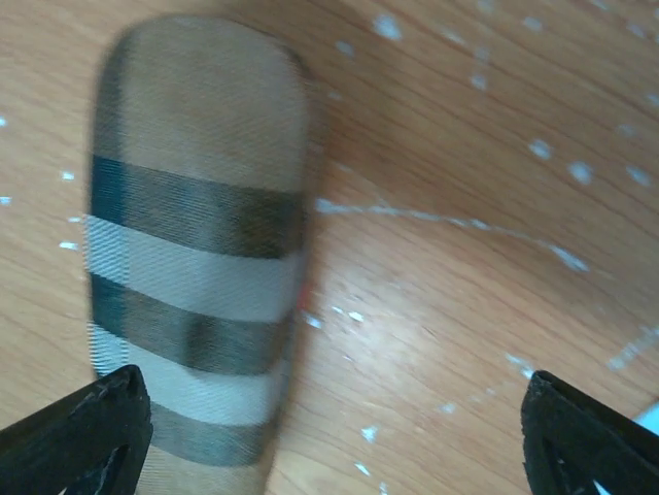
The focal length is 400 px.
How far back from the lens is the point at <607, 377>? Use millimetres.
122 mm
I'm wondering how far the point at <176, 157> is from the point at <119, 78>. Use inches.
0.9 in
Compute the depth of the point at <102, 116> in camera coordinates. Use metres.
0.098 m
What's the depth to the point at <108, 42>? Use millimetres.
125 mm
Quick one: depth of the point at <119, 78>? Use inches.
3.7 in
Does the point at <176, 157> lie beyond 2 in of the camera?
Yes
